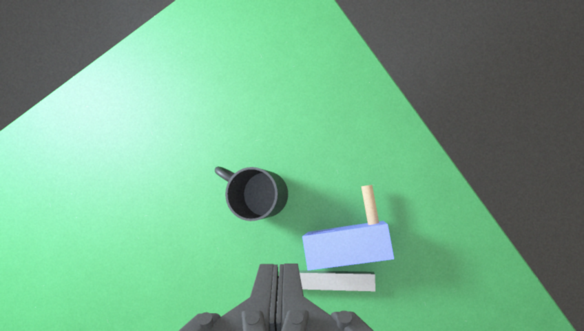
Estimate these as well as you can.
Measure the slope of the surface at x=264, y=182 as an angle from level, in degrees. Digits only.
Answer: 0
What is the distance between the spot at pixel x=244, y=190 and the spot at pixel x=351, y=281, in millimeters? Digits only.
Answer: 202
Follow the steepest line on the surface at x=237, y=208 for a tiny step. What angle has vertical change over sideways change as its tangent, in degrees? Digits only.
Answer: 90
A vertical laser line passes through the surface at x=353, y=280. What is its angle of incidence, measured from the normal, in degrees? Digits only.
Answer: 0
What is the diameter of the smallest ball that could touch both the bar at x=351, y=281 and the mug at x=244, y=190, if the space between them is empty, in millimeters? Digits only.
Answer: 83
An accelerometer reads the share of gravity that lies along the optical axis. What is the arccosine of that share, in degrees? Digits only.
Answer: 11
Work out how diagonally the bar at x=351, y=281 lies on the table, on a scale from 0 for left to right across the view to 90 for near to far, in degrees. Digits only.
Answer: 1
